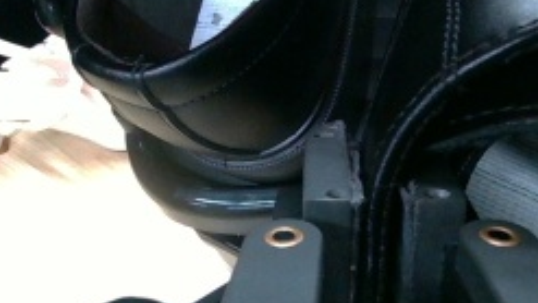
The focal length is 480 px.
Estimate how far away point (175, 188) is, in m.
0.202
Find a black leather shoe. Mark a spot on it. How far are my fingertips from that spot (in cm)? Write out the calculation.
Where the fingertips would meet: pixel (363, 164), depth ≈ 11.2 cm
Black leather shoe: pixel (218, 103), depth ≈ 13.2 cm
Ahead = object depth − fingertip depth = 13.2 − 11.2 = 2.0 cm
Right of the fingertips ≈ -3.9 cm
Down from the fingertips ≈ -1.6 cm
Total distance = √(ahead² + right² + down²) = √(2.0² + (-3.9)² + (-1.6)²) = 4.7 cm
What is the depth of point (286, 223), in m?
0.077
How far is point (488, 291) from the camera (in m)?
0.062
